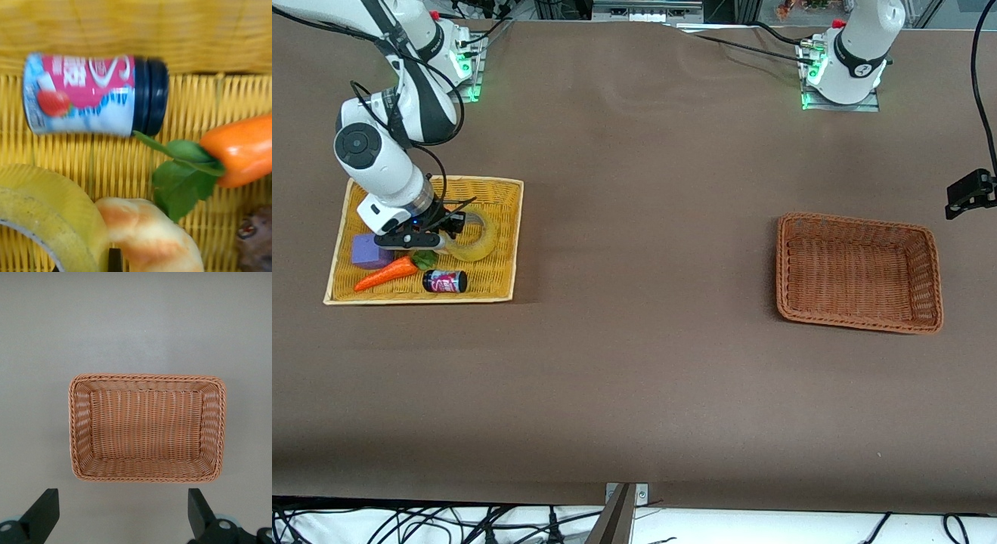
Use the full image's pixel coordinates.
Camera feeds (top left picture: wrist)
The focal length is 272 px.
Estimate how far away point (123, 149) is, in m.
0.197
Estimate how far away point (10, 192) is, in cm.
10.5
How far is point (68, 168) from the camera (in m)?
0.196
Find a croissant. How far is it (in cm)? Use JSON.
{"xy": [154, 243], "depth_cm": 17.2}
